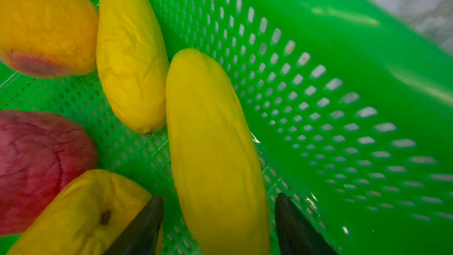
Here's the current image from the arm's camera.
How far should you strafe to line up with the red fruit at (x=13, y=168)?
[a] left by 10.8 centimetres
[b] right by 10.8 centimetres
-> a
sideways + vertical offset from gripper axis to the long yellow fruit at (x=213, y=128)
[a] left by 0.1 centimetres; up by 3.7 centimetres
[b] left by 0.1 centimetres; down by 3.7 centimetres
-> a
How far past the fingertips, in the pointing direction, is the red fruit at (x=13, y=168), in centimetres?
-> 0.8 centimetres
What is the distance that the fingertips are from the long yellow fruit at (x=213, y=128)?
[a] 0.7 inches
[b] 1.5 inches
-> b
